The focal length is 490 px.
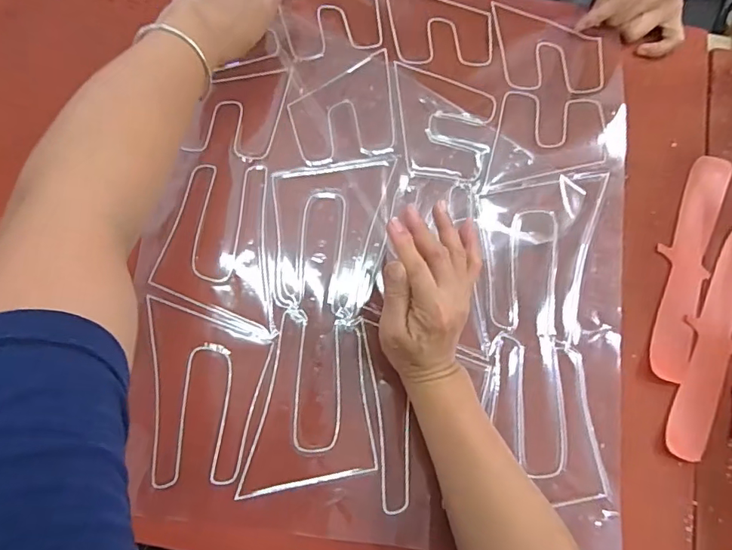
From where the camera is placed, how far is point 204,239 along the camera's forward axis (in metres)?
0.445

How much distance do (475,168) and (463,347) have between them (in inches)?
6.69

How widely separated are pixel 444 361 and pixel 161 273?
0.841 ft

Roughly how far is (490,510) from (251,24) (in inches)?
16.59

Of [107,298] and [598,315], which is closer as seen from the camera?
[107,298]

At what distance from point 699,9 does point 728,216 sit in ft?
4.389

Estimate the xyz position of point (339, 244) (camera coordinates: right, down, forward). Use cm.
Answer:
(-2.7, -2.8, 46.2)

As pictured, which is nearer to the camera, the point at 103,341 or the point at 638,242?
the point at 103,341

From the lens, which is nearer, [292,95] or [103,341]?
[103,341]

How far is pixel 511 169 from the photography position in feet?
1.618

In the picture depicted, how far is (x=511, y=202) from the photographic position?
0.493 meters

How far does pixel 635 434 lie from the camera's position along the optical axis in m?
0.461

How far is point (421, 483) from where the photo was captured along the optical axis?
1.388ft

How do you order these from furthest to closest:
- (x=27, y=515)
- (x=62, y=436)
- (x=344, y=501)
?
(x=344, y=501) → (x=62, y=436) → (x=27, y=515)

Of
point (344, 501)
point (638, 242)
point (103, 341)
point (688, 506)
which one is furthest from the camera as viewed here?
point (638, 242)

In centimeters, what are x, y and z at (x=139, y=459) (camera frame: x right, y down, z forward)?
(-19.1, 15.5, 38.3)

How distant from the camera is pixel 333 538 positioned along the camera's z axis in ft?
1.321

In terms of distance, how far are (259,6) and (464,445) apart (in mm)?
391

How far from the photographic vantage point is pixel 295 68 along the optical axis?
1.654 feet

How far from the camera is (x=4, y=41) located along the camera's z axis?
17.83 inches

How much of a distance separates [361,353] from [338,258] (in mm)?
91

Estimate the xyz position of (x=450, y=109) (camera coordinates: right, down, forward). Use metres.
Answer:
(0.077, -0.159, 0.501)

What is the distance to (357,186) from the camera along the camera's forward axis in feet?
1.574
